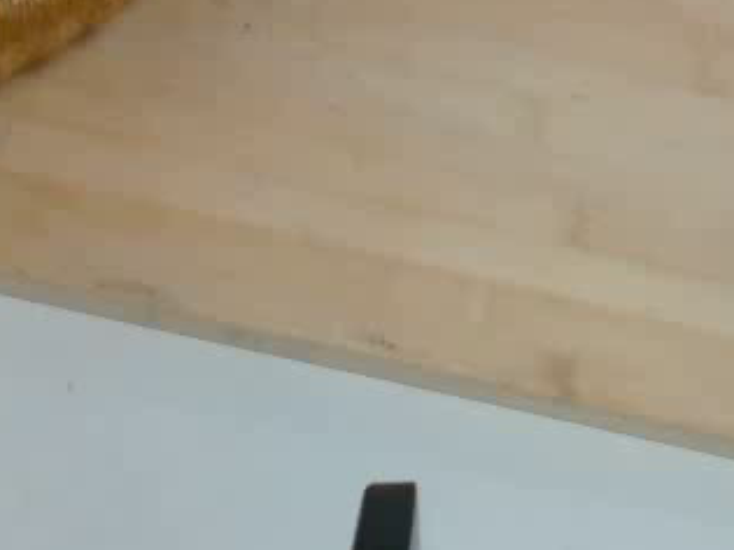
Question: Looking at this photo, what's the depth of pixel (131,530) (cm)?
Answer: I'd say 51.2 centimeters.

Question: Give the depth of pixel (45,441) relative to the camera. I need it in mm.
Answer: Its depth is about 526 millimeters.

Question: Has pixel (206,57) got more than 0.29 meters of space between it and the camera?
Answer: Yes

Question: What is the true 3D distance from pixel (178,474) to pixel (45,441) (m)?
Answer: Around 0.049 meters, point to point.

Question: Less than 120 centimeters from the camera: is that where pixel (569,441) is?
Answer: Yes

